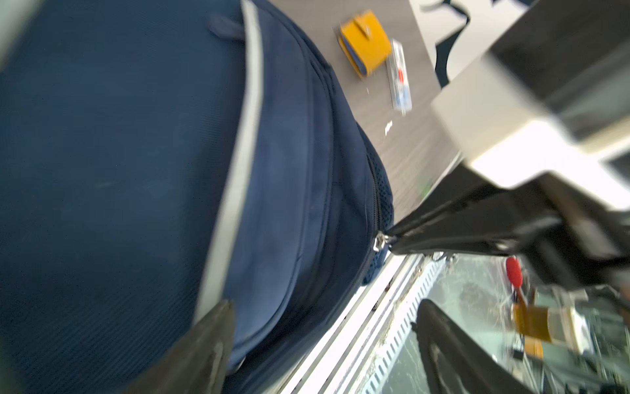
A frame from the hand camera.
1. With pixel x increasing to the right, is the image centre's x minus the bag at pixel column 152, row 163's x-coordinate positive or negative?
Positive
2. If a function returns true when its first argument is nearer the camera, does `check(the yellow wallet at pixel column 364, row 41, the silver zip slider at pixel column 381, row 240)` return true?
No
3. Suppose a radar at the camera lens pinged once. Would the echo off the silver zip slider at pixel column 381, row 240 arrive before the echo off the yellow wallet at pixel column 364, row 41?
Yes
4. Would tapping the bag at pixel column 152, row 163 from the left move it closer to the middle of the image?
Yes
